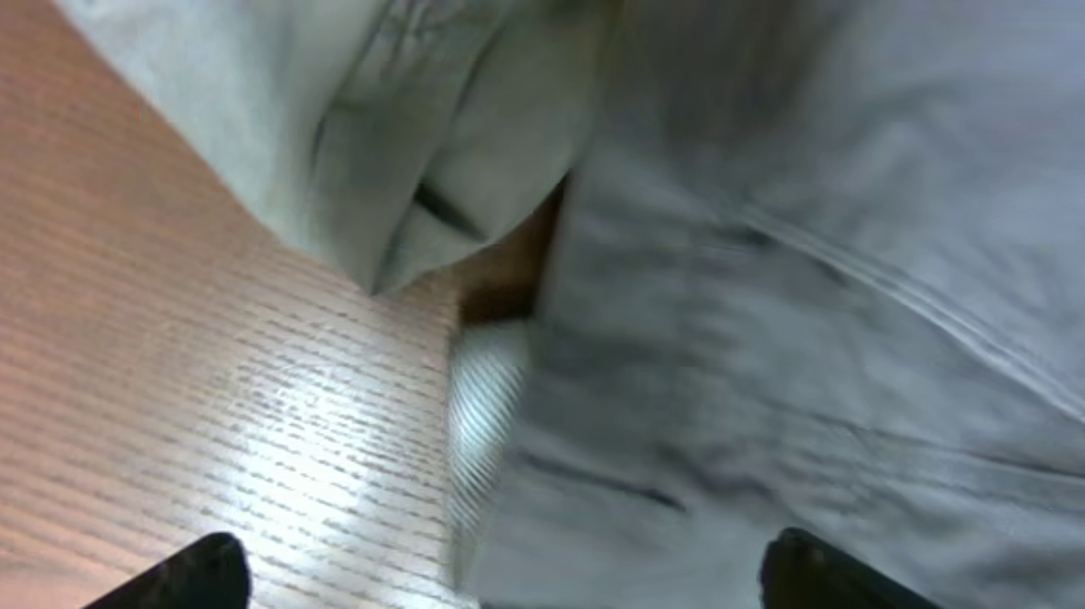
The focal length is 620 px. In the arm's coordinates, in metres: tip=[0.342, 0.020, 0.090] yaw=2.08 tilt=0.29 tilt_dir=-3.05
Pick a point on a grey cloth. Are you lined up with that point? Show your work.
Grey cloth: pixel (822, 361)
Spot straight below the gripper: (465, 391)
Error right in the picture ≈ 0.119 m
Error up in the picture ≈ 0.007 m
Picture right, in the arm's axes = (cos(yaw), sin(yaw)) = (cos(2.08), sin(2.08)) = (-0.487, 0.873)
Picture up, in the arm's axes = (-sin(yaw), cos(yaw)) = (-0.873, -0.487)
Move = error right * picture right + error up * picture up = 0.119 * (-0.487, 0.873) + 0.007 * (-0.873, -0.487) = (-0.064, 0.100) m
Target = tip + move = (0.342, 0.020) + (-0.064, 0.100) = (0.278, 0.120) m
Length of the move = sqrt((-0.064)^2 + 0.100^2) = 0.119 m
Lined up (within 0.02 m)? 0.119 >= 0.02, so no
